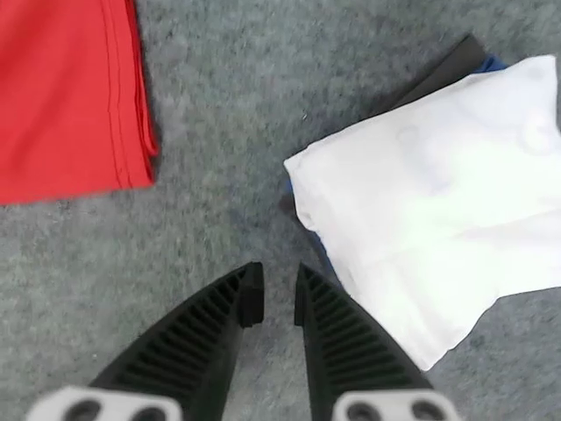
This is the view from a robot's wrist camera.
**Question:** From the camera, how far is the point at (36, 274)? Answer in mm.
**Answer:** 257 mm

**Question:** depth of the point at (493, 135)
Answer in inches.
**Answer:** 9.1 in

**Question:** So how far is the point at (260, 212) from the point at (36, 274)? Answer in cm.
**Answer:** 15.1 cm

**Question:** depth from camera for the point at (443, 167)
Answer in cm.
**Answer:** 23.2 cm

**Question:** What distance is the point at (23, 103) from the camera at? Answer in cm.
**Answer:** 24.1 cm

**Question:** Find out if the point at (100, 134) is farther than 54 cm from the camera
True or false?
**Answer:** False

